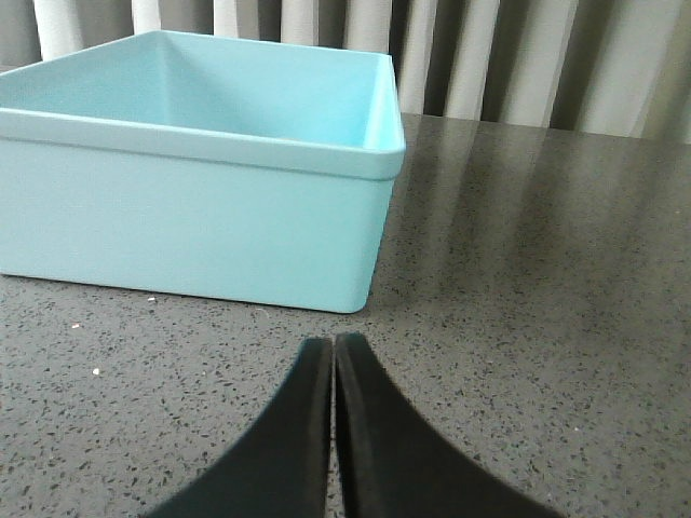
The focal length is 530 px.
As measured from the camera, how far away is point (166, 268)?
29.5 cm

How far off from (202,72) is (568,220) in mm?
376

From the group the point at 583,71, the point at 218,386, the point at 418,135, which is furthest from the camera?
the point at 583,71

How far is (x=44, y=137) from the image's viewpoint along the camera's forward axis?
0.834 ft

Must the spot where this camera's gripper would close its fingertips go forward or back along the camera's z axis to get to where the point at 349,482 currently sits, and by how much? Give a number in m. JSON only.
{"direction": "back", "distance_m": 0.039}

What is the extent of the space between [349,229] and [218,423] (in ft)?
0.357

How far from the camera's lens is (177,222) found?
0.276m

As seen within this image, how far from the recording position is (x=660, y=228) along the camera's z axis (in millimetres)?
459

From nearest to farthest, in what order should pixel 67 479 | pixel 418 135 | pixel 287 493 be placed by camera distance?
1. pixel 287 493
2. pixel 67 479
3. pixel 418 135

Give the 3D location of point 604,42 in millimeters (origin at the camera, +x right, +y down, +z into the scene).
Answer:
(337, -254, 702)

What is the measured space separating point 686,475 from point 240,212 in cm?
23.4

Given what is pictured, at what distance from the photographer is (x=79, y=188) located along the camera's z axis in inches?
10.59

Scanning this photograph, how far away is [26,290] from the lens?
305 mm

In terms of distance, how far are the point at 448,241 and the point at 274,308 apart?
6.19 inches

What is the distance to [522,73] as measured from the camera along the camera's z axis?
0.717 metres

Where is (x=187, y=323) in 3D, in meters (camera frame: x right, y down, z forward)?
(-0.086, 0.047, 0.290)

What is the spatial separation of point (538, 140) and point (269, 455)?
663 millimetres

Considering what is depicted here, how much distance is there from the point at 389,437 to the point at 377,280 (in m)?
0.272

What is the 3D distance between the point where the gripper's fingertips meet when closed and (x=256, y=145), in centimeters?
15.7

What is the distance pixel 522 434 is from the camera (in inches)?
9.58

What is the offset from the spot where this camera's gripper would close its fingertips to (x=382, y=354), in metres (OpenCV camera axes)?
(0.020, 0.029, 0.166)

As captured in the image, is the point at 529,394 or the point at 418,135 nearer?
the point at 529,394

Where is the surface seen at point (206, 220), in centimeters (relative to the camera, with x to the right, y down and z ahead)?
(-7.1, -0.9, 27.4)

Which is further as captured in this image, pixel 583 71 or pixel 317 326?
pixel 583 71

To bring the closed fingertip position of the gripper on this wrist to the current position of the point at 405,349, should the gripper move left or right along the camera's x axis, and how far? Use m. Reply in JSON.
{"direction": "right", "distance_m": 0.033}

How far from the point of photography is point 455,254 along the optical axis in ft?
1.268
